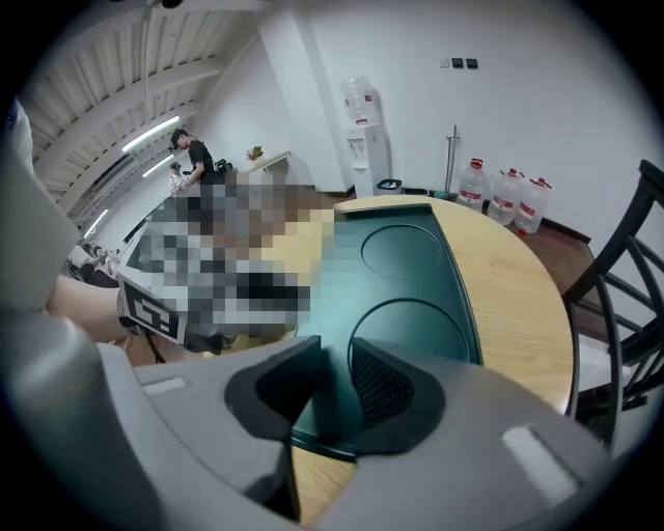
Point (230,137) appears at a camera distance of 89.0 inches.
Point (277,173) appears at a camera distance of 98.6 inches.
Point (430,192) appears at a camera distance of 56.2 inches.
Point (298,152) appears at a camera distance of 76.8 inches.
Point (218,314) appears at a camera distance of 4.6 inches.
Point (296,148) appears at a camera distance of 75.0 inches.
